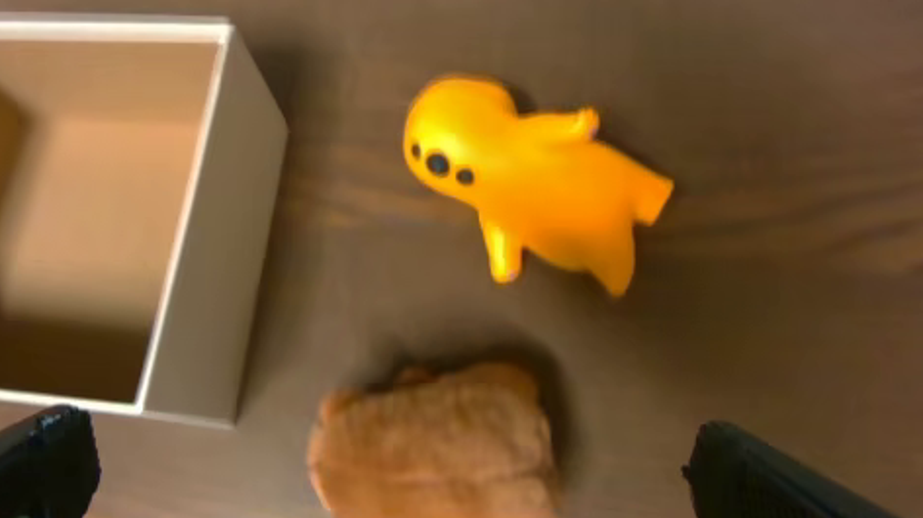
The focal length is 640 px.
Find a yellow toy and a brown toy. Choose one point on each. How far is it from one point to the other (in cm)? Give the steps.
Yellow toy: at (560, 194), depth ≈ 29.9 cm
Brown toy: at (429, 456), depth ≈ 24.3 cm
Difference in the image plane ≈ 12.3 cm
Depth difference = 29.9 − 24.3 = 5.6 cm
Straight-line distance = √(difference in the image plane² + depth difference²) = √(12.3² + 5.6²) = 13.5 cm
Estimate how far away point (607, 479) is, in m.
0.309
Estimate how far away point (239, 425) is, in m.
0.340
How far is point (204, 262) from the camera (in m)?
0.291
